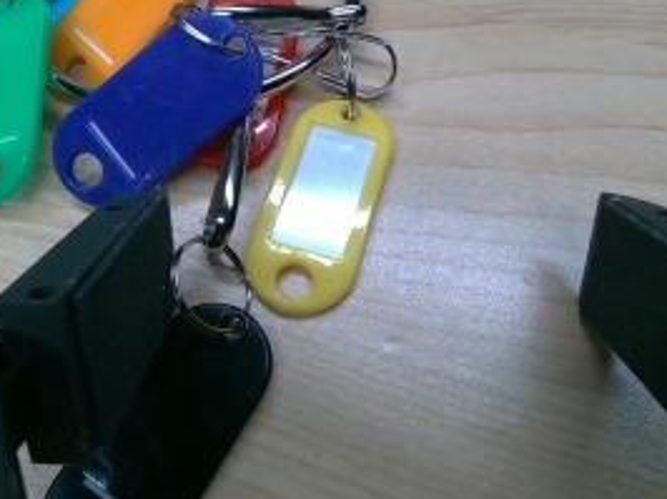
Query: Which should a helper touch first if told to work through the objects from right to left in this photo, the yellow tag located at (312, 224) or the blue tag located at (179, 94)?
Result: The yellow tag
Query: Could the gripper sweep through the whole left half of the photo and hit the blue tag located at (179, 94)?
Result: Yes
